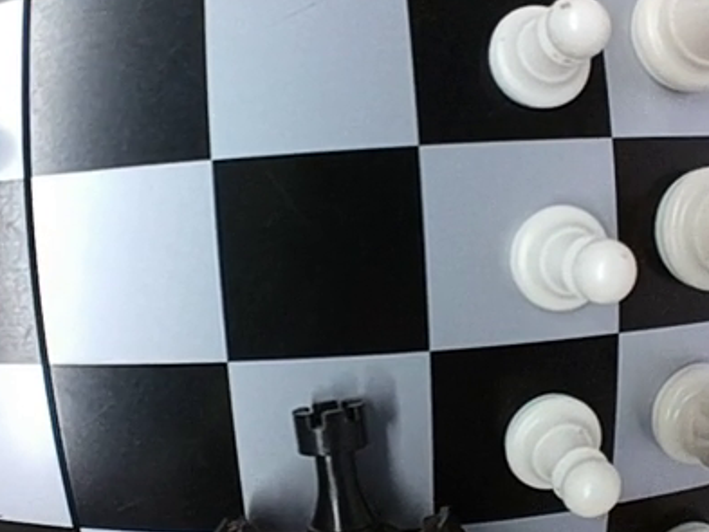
measured depth of the black rook at 341,489 - 0.090 meters
the surface at 672,0–the black rook at 341,489 distance - 0.090 meters
the surface at 385,390 → the surface at 139,237 length - 0.045 meters
Euclidean distance the surface at 201,273 to the surface at 35,269 - 0.029 meters
the surface at 35,269 distance from viewpoint - 0.093 meters
camera-to-surface at 199,229 distance - 0.093 meters
